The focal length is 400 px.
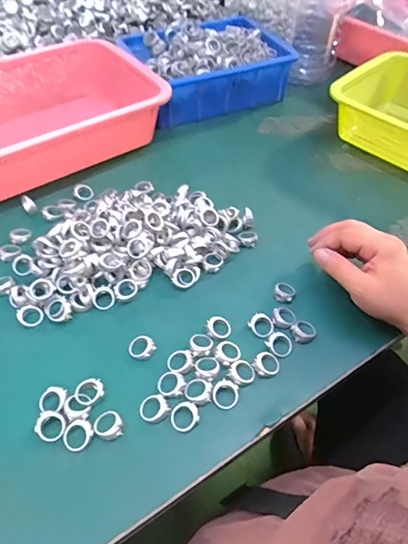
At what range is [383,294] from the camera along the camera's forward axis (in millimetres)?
356

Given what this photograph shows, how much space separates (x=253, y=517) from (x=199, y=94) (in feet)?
1.711

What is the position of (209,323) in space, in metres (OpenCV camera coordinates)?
(0.005, 0.049, 0.378)

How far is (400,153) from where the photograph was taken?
0.525m

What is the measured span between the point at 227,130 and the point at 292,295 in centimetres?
30.7

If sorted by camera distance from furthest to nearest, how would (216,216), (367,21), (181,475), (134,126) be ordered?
(367,21) → (134,126) → (216,216) → (181,475)

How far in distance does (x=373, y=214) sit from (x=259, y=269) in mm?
173

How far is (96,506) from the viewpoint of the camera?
29.3 cm

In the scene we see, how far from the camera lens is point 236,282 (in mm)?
425

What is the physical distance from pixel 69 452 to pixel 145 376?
8.1 centimetres

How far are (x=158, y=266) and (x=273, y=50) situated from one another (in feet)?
1.360

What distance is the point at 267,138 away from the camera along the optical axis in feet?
1.933

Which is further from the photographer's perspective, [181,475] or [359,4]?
[359,4]

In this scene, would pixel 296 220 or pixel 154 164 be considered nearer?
pixel 296 220

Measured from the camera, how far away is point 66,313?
383mm

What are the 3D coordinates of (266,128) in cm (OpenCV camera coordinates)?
(9.4, -21.4, 60.4)

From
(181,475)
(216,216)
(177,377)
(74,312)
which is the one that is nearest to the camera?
(181,475)

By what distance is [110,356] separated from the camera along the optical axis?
36.6 cm

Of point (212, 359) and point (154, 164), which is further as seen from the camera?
point (154, 164)

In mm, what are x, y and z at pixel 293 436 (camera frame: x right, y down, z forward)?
(215, 396, 975)

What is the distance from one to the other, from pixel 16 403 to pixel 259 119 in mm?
505

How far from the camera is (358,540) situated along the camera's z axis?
188 mm

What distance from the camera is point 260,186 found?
0.523 meters
